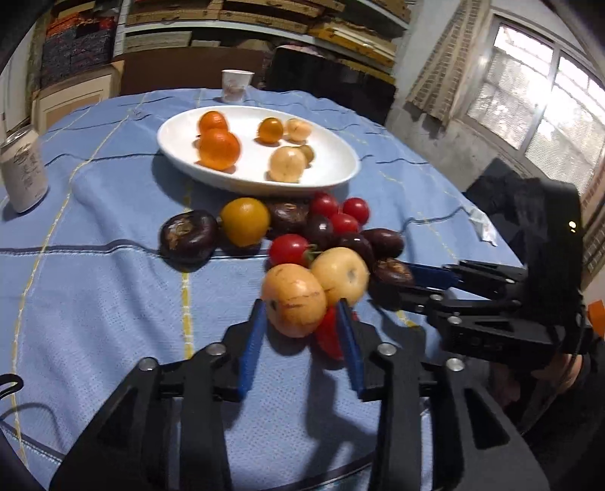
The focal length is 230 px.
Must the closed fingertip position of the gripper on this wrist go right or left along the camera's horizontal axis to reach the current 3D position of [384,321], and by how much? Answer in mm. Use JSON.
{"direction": "right", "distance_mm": 65}

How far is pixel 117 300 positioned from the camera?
0.12 m

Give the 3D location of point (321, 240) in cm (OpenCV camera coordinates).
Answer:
(1.6, -0.7, 17.2)

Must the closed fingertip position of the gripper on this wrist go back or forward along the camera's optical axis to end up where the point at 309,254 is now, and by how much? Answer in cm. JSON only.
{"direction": "forward", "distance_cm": 2.7}

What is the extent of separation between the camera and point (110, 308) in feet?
0.36

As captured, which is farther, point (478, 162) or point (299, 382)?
point (478, 162)

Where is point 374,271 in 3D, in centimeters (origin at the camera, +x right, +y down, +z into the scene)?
(5.8, 1.8, 17.2)

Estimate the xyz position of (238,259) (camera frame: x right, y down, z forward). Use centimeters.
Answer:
(-4.5, 0.8, 16.9)

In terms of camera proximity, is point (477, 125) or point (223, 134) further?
point (477, 125)

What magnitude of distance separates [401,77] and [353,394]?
2.05 metres

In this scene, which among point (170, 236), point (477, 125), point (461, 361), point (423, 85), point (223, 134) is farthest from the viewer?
point (423, 85)

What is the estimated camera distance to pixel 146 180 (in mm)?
200

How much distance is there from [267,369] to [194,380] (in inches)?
2.66

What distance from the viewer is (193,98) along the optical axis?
43.9cm

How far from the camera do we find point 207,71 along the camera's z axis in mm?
934

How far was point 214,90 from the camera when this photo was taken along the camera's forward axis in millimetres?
519

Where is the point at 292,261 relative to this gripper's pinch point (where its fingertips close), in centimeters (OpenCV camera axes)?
(-0.4, -2.6, 2.5)

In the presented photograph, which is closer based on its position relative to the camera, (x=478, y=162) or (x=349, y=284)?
(x=349, y=284)

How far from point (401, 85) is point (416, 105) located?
0.979 feet

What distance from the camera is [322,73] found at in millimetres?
1125

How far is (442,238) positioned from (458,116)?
1596 mm

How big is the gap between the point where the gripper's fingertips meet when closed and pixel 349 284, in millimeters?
37

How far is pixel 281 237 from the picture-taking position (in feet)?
0.53

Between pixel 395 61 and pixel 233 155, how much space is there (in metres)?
1.92

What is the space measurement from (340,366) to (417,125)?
71.52 inches

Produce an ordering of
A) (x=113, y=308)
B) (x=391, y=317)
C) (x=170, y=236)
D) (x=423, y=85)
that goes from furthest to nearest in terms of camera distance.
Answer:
(x=423, y=85) > (x=391, y=317) > (x=170, y=236) > (x=113, y=308)

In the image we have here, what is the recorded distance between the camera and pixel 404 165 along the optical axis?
0.41m
